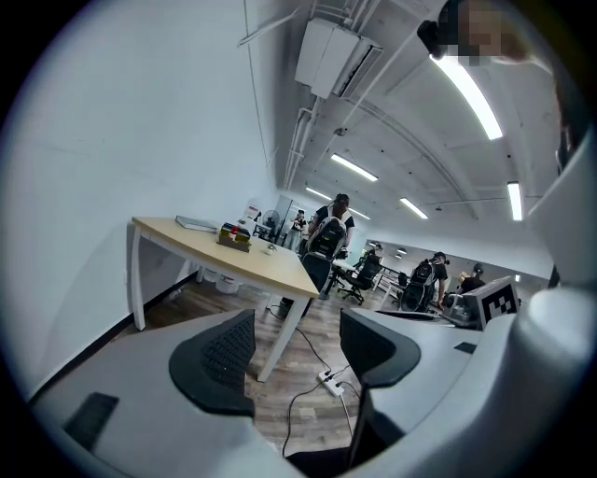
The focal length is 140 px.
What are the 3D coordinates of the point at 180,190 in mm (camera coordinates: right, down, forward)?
(-862, -355, 819)

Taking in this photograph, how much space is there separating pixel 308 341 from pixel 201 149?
2.010 m

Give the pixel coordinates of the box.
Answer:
(235, 236)

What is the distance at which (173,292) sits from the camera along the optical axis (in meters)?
1.023

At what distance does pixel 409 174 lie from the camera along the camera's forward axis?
323.1cm

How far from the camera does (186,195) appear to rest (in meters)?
0.903

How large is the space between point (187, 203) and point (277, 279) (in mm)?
1002

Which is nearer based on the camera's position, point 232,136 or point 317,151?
point 232,136

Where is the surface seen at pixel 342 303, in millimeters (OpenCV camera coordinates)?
(904, 1328, 2688)

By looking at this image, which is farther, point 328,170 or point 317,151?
point 328,170

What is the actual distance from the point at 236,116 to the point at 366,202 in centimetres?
596.4

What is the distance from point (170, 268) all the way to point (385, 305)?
4.725 m

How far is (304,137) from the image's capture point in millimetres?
2492

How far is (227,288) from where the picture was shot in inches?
61.60

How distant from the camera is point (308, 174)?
5.731 meters

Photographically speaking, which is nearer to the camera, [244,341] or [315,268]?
[244,341]

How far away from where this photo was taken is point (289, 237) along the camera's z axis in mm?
4568

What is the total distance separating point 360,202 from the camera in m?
5.811
